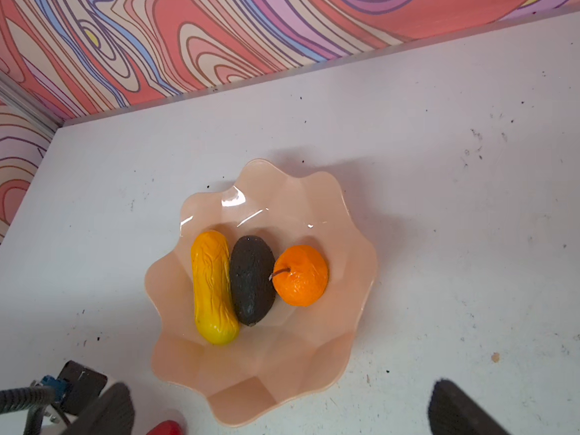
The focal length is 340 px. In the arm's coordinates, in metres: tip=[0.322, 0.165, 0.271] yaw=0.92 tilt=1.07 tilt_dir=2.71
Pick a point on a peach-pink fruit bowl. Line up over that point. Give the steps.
Peach-pink fruit bowl: pixel (286, 358)
Spot straight below the gripper: (382, 419)
Offset right in the image ≈ -0.080 m
Offset up in the image ≈ 0.049 m
Image right, in the arm's axes = (cos(yaw), sin(yaw)) = (cos(0.92), sin(0.92)) = (0.606, 0.796)
Image up, in the arm's axes = (-sin(yaw), cos(yaw)) = (-0.796, 0.606)
Move = offset right × image right + offset up × image up = -0.080 × (0.606, 0.796) + 0.049 × (-0.796, 0.606) = (-0.087, -0.034) m
Target = tip + move = (0.322, 0.165) + (-0.087, -0.034) = (0.235, 0.131) m
Length of the move = √((-0.087)² + (-0.034)²) = 0.093 m
Already lined up (within 0.02 m)? 0.093 ≥ 0.02, so no
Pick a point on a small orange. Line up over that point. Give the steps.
Small orange: pixel (300, 274)
Spot straight below the gripper: (382, 419)
Offset right in the image ≈ -0.053 m
Offset up in the image ≈ 0.116 m
Image right, in the arm's axes = (cos(yaw), sin(yaw)) = (cos(0.92), sin(0.92)) = (0.606, 0.796)
Image up, in the arm's axes = (-sin(yaw), cos(yaw)) = (-0.796, 0.606)
Move = offset right × image right + offset up × image up = -0.053 × (0.606, 0.796) + 0.116 × (-0.796, 0.606) = (-0.124, 0.028) m
Target = tip + move = (0.322, 0.165) + (-0.124, 0.028) = (0.198, 0.193) m
Length of the move = √((-0.124)² + 0.028²) = 0.127 m
Already lined up (within 0.02 m)? 0.127 ≥ 0.02, so no
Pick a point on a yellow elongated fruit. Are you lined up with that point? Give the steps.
Yellow elongated fruit: pixel (216, 322)
Spot straight below the gripper: (382, 419)
Offset right in the image ≈ -0.143 m
Offset up in the image ≈ 0.081 m
Image right, in the arm's axes = (cos(yaw), sin(yaw)) = (cos(0.92), sin(0.92)) = (0.606, 0.796)
Image up, in the arm's axes = (-sin(yaw), cos(yaw)) = (-0.796, 0.606)
Move = offset right × image right + offset up × image up = -0.143 × (0.606, 0.796) + 0.081 × (-0.796, 0.606) = (-0.151, -0.065) m
Target = tip + move = (0.322, 0.165) + (-0.151, -0.065) = (0.171, 0.100) m
Length of the move = √((-0.151)² + (-0.065)²) = 0.164 m
Lined up (within 0.02 m)? 0.164 ≥ 0.02, so no
